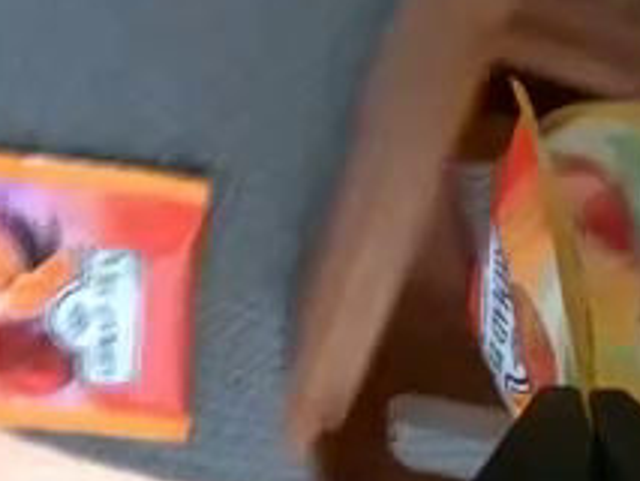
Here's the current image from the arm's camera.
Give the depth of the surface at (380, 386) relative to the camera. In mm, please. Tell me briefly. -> The depth of the surface at (380, 386) is 183 mm.
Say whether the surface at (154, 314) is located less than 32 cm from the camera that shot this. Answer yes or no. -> Yes
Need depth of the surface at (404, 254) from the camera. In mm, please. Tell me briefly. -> The surface at (404, 254) is at a depth of 154 mm.
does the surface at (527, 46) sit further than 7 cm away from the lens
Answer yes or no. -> Yes
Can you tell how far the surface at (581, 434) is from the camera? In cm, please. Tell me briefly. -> The distance from the camera to the surface at (581, 434) is 8.8 cm.
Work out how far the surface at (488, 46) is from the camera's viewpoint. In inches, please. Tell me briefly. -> Looking through the camera, the surface at (488, 46) is about 5.4 in away.
